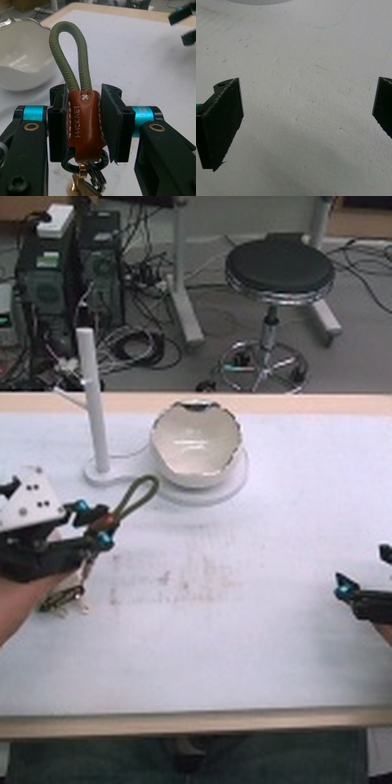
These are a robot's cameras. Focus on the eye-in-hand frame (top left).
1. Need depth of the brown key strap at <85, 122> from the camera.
9.9 cm
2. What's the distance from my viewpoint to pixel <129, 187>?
21.5 cm
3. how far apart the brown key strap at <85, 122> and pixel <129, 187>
15.4 cm
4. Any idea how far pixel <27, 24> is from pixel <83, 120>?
28.2 cm
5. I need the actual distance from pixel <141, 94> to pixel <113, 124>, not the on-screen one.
24.6 cm
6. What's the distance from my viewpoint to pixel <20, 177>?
4.6 cm
